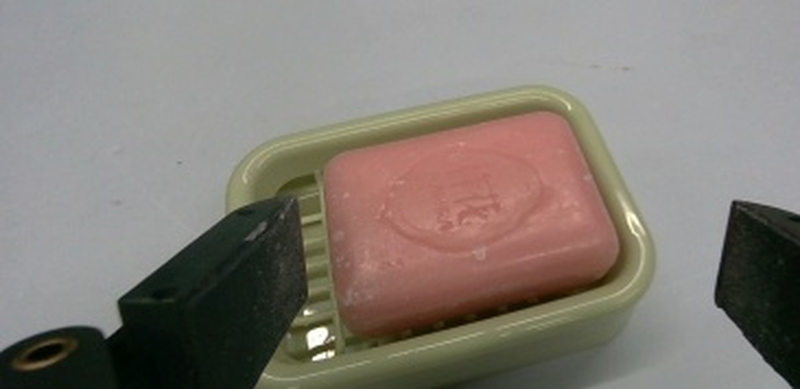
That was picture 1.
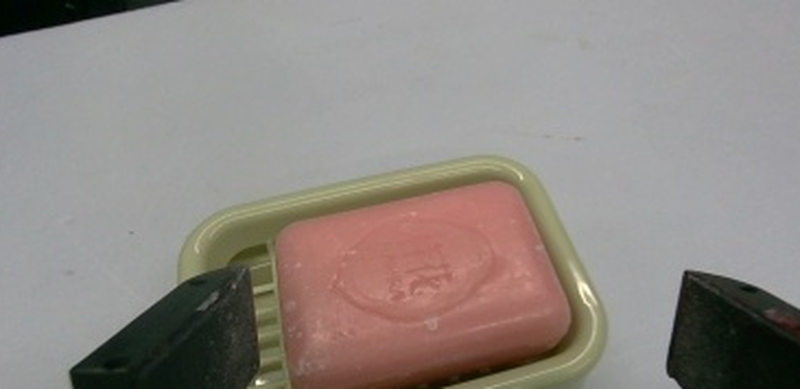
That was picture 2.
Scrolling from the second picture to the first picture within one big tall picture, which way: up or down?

Down.

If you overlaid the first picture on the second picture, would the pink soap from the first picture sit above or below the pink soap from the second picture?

Above.

